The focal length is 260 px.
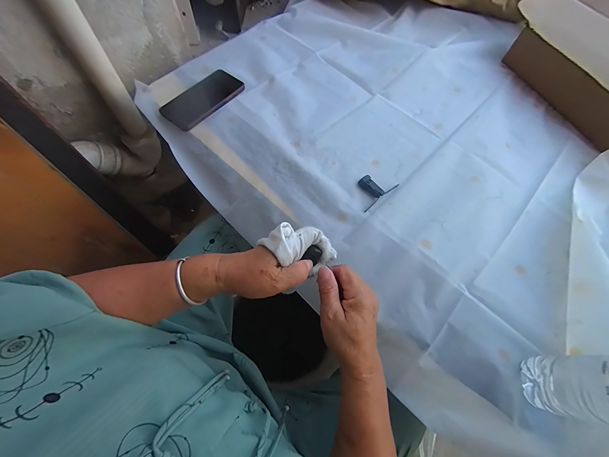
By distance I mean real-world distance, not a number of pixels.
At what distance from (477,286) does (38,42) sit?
2.736ft

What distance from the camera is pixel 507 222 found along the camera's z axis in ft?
1.395

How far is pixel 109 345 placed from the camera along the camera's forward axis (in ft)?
0.799

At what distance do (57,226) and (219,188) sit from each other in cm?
41.5

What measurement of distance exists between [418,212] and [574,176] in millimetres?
318

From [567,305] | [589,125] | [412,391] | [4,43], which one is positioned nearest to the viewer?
[412,391]

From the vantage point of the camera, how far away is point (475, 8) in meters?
0.677

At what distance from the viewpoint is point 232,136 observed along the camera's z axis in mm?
481

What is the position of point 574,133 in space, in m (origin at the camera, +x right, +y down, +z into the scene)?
(0.564, -0.198, 0.537)

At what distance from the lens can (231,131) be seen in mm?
486

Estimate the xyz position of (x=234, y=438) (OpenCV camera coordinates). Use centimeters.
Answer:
(-6.2, 18.7, 22.9)

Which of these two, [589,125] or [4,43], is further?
[589,125]

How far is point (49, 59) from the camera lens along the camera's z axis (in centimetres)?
47.5

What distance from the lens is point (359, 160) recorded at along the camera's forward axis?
1.573 feet

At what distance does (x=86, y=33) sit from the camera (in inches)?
18.52

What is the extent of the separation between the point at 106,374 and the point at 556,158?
29.53 inches

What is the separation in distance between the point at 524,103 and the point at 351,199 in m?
0.486

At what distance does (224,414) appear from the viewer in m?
0.245

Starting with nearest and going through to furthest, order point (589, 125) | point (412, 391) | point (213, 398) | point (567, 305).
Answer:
point (213, 398), point (412, 391), point (567, 305), point (589, 125)

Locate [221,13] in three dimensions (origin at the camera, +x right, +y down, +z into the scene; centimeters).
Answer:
(-21.1, -54.3, 65.1)

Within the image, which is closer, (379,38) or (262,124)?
(262,124)

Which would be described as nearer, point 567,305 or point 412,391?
point 412,391

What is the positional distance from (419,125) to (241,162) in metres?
0.365
